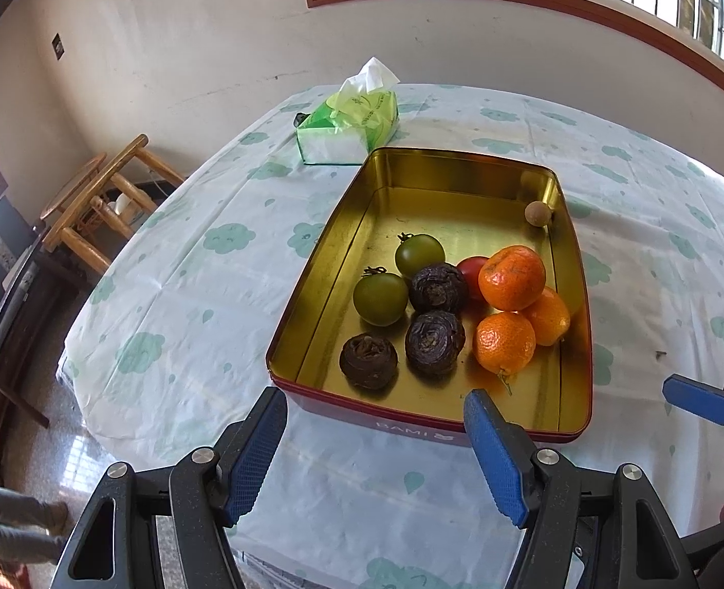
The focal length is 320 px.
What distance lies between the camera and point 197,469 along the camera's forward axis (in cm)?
6.4

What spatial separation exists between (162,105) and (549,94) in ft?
5.435

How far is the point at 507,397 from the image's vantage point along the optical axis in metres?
0.177

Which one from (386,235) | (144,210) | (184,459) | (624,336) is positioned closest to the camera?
(184,459)

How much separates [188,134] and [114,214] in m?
0.956

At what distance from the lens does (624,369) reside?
16.9 centimetres

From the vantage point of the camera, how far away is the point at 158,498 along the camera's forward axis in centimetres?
5.6

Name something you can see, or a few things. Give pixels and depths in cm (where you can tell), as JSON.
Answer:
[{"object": "small tan ball", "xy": [537, 214], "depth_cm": 24.7}, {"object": "gold-lined red tin", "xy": [321, 249], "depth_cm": 21.4}, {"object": "green tissue pack", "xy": [349, 125], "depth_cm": 32.3}, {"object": "wooden stool", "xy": [100, 202]}, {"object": "red tomato", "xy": [472, 269]}]

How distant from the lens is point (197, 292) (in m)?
0.273

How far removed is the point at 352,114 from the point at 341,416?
320 mm

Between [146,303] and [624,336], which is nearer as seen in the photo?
[624,336]

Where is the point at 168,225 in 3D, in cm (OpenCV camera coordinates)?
(-25.8, -9.4, 35.7)

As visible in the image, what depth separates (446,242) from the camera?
0.861ft

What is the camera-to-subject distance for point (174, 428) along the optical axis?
0.194 metres

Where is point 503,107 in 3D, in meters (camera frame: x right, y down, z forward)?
(0.242, -0.330, 0.441)

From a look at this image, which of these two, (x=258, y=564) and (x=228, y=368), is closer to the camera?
(x=258, y=564)

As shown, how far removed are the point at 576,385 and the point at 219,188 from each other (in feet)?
1.453

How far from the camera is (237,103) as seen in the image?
1067 millimetres
